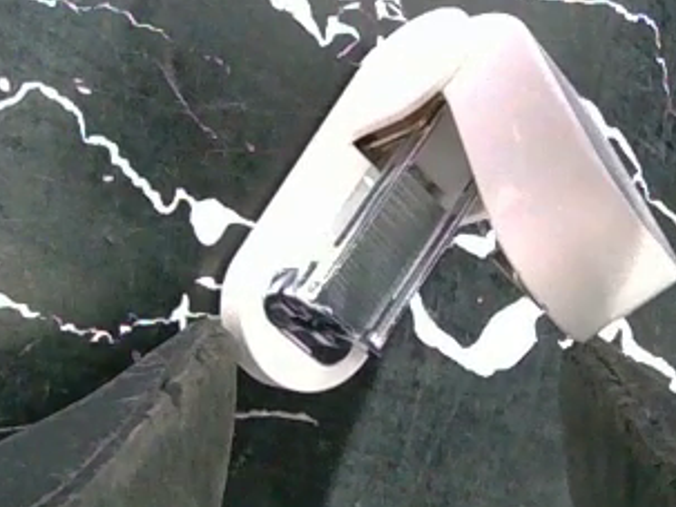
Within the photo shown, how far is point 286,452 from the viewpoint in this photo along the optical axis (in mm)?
162

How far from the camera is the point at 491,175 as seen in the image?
0.384 ft

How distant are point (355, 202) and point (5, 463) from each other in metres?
0.08

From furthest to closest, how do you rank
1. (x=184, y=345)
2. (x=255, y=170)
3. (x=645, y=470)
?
(x=255, y=170), (x=184, y=345), (x=645, y=470)

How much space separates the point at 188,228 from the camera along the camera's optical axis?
151 mm

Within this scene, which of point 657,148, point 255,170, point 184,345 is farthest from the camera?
point 657,148

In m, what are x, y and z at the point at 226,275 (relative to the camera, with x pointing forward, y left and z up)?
(0.155, 0.017, -0.003)

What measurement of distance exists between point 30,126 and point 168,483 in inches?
2.14

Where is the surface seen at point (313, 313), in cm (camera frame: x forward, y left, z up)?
(15.2, 0.4, -0.9)

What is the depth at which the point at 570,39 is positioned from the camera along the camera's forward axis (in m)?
0.20

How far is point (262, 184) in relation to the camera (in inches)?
6.24

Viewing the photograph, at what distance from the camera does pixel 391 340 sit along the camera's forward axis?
17.5cm

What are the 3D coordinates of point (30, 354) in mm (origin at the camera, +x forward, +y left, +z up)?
(138, 42, -14)

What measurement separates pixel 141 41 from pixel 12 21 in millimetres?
19

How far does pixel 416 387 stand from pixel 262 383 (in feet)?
0.11

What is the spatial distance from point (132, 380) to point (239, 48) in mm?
61

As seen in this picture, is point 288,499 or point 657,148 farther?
point 657,148

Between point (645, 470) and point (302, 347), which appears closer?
point (645, 470)

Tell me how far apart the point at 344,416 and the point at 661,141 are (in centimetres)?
10.6

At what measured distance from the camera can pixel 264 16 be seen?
0.519ft

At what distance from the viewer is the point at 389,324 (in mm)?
162

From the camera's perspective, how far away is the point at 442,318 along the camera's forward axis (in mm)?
182
